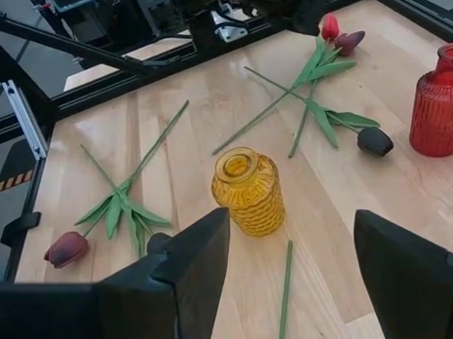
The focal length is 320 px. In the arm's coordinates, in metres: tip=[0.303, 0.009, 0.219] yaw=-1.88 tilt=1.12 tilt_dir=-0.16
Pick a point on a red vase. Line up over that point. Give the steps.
Red vase: at (443, 99)
Spot straight below the gripper: below the image
Gap right in the image ≈ 0.135 m
Gap up in the image ≈ 0.206 m
Image right, in the arm's axes = (cos(yaw), sin(yaw)) = (cos(-1.88), sin(-1.88)) = (-0.304, -0.953)
Image up, in the arm's axes = (-sin(yaw), cos(yaw)) = (0.953, -0.304)
Move = gap right × image right + gap up × image up = 0.135 × (-0.304, -0.953) + 0.206 × (0.953, -0.304) = (0.155, -0.191) m
Goal = tip + move = (0.303, 0.009) + (0.155, -0.191) = (0.458, -0.182) m
Distance to move = √(0.155² + (-0.191)²) = 0.246 m
Lined up to begin with (within 0.02 m)? 0.246 ≥ 0.02, so no
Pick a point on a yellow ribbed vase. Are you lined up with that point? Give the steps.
Yellow ribbed vase: at (246, 192)
Spot straight below the gripper: below the image
Gap right in the image ≈ -0.072 m
Gap up in the image ≈ 0.128 m
Image right, in the arm's axes = (cos(yaw), sin(yaw)) = (cos(-1.88), sin(-1.88)) = (-0.304, -0.953)
Image up, in the arm's axes = (-sin(yaw), cos(yaw)) = (0.953, -0.304)
Move = gap right × image right + gap up × image up = -0.072 × (-0.304, -0.953) + 0.128 × (0.953, -0.304) = (0.144, 0.030) m
Goal = tip + move = (0.303, 0.009) + (0.144, 0.030) = (0.447, 0.039) m
Distance to move = √(0.144² + 0.030²) = 0.147 m
Lined up (within 0.02 m)? 0.147 ≥ 0.02, so no
